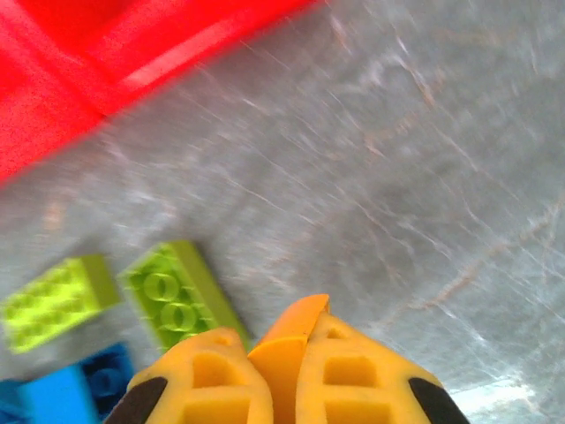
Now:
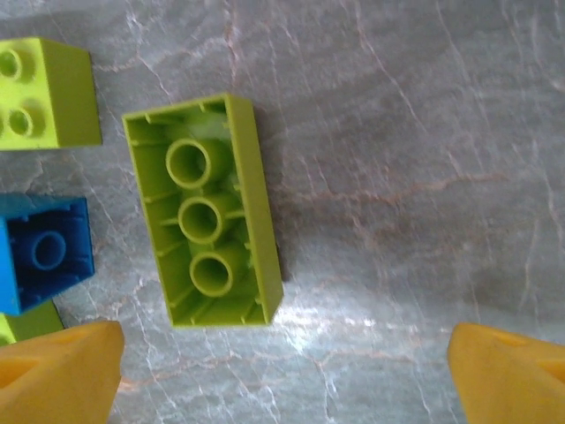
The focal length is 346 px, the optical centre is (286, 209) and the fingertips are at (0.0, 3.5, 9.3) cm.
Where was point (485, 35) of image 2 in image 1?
[286, 151]
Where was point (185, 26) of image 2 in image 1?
[142, 215]
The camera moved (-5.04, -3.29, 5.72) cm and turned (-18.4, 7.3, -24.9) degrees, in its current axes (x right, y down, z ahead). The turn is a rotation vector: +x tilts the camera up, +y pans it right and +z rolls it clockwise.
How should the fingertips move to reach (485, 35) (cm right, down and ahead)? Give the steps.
In image 1: (286, 151)
Lens distortion: small
With the camera's turn undone = (286, 151) rotated by (18.4, -7.3, 24.9) degrees = (294, 25)
Shift in x = 294 − 485 = -191 px
Pixels from centre = 294 − 286 = 8 px
Depth = (focal length × move right − pixels from centre × move ahead) / shift = (346 × (-5.04) − 8 × 5.72) / (-191) = (-1743.84 − 45.76) / (-191) = -1789.6 / (-191) = 9.4 cm
Right of the camera = (x − centre x) × depth / focal length = (485 − 286) × 9.4 / 346 = 5.4 cm
Down from the camera = (y − centre y) × depth / focal length = (35 − 209) × 9.4 / 346 = -4.7 cm
Offset = (right, down, depth) − fingertips = (5.4, -4.7, 9.4) − (0.0, 3.5, 9.3) = (5.4, -8.2, 0.1) cm
Would closing now pinch that exact spot? no
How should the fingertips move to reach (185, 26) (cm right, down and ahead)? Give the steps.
In image 1: (142, 215)
Lens distortion: small
With the camera's turn undone = (142, 215) rotated by (18.4, -7.3, 24.9) degrees = (113, 17)
Shift in x = 113 − 185 = -72 px
Pixels from centre = 113 − 286 = -173 px
Depth = (focal length × move right − pixels from centre × move ahead) / shift = (346 × (-5.04) − (-173) × 5.72) / (-72) = (-1743.84 − (-989.56)) / (-72) = -754.28 / (-72) = 10.5 cm
Right of the camera = (x − centre x) × depth / focal length = (185 − 286) × 10.5 / 346 = -3.1 cm
Down from the camera = (y − centre y) × depth / focal length = (26 − 209) × 10.5 / 346 = -5.6 cm
Offset = (right, down, depth) − fingertips = (-3.1, -5.6, 10.5) − (0.0, 3.5, 9.3) = (-3.1, -9.1, 1.2) cm
Would closing now pinch that exact spot? no
